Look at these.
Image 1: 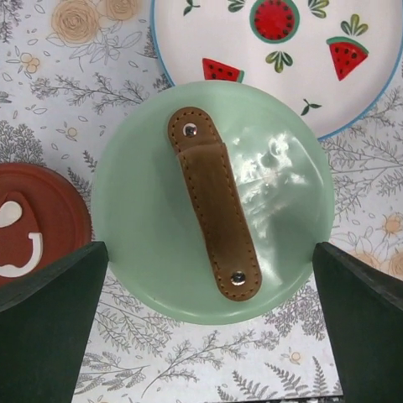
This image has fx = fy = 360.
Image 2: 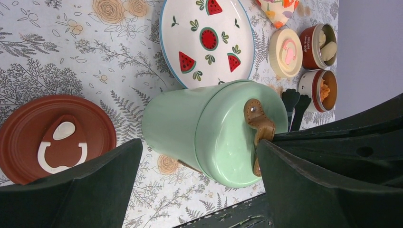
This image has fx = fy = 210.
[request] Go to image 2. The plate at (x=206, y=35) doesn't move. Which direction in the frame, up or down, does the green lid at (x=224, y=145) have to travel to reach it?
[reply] Up
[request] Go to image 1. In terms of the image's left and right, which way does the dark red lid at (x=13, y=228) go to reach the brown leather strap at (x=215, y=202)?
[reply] Right
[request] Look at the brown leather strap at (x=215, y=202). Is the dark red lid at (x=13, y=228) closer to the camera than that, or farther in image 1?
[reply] Farther
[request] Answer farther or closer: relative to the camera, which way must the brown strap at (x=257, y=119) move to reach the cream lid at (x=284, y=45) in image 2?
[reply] Farther
